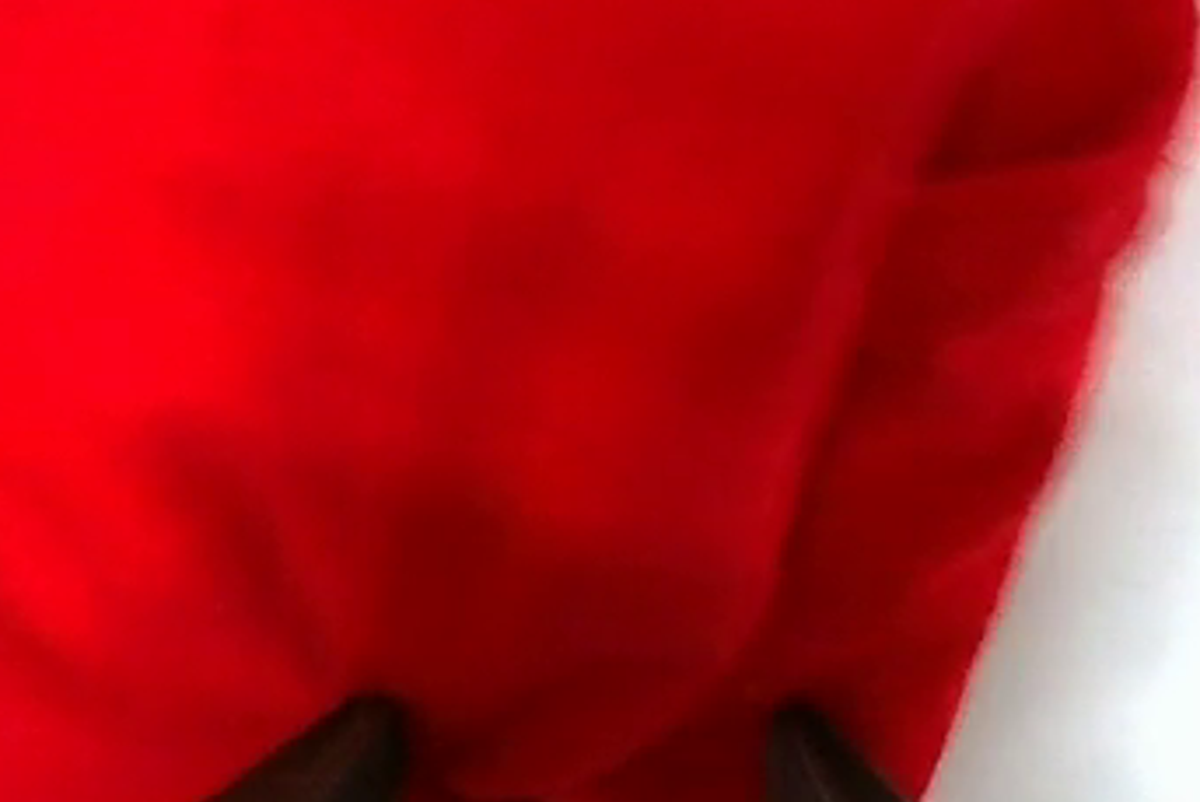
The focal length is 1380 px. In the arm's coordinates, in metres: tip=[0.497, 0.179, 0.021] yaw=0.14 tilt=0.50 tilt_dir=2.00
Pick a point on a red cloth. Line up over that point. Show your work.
Red cloth: pixel (194, 236)
Where the gripper would land: (576, 744)
Gap right in the picture ≈ -0.034 m
Gap up in the picture ≈ 0.054 m
Picture right, in the arm's axes = (cos(yaw), sin(yaw)) = (cos(0.14), sin(0.14)) = (0.990, 0.140)
Picture up, in the arm's axes = (-sin(yaw), cos(yaw)) = (-0.140, 0.990)
Move = gap right × picture right + gap up × picture up = -0.034 × (0.990, 0.140) + 0.054 × (-0.140, 0.990) = (-0.041, 0.049) m
Target = tip + move = (0.497, 0.179) + (-0.041, 0.049) = (0.456, 0.228) m
Length of the move = √((-0.041)² + 0.049²) = 0.064 m
Lined up already (within 0.02 m)? 0.064 ≥ 0.02, so no
